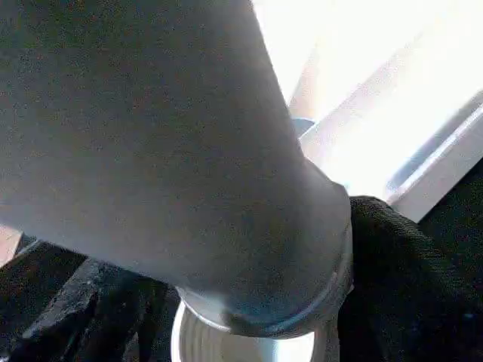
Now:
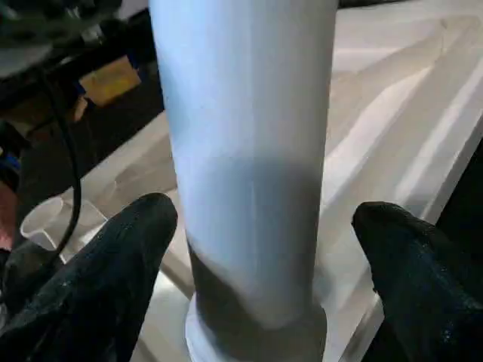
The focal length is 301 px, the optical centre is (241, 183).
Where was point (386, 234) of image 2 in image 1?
on the gripper
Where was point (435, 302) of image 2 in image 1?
on the gripper
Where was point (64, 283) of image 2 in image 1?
on the gripper
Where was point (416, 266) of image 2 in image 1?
on the gripper
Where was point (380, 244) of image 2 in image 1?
on the gripper
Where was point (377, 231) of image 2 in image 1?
on the gripper
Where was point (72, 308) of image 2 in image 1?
on the gripper
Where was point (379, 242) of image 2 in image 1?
on the gripper
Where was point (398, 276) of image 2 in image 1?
on the gripper
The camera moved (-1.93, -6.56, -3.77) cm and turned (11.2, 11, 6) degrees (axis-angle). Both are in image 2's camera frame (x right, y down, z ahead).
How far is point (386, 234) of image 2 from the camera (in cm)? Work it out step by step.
In image 1: it moves with the camera, so can't triangulate
Estimated depth ~ 7.4 cm
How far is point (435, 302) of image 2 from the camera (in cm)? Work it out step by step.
In image 1: it moves with the camera, so can't triangulate
Estimated depth ~ 5.8 cm
